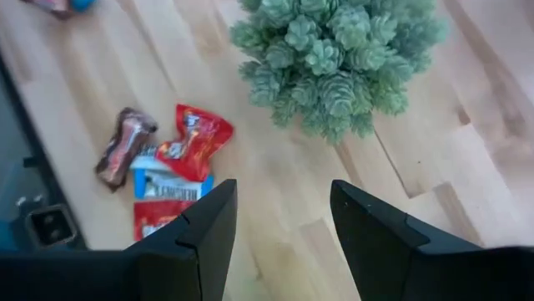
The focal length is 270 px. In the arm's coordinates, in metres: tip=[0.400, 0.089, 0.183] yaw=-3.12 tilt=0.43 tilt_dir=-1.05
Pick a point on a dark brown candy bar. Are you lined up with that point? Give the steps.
Dark brown candy bar: pixel (136, 125)
Where the gripper would land: (314, 168)
Error right in the image ≈ -0.192 m
Error up in the image ≈ 0.046 m
Image right, in the arm's axes = (cos(yaw), sin(yaw)) = (cos(-3.12), sin(-3.12)) = (-1.000, -0.022)
Image up, in the arm's axes = (-sin(yaw), cos(yaw)) = (0.022, -1.000)
Move = error right * image right + error up * image up = -0.192 * (-1.000, -0.022) + 0.046 * (0.022, -1.000) = (0.193, -0.042) m
Goal = tip + move = (0.400, 0.089) + (0.193, -0.042) = (0.593, 0.047) m
Distance to move = sqrt(0.193^2 + (-0.042)^2) = 0.198 m
Lined up (within 0.02 m)? 0.198 >= 0.02, so no
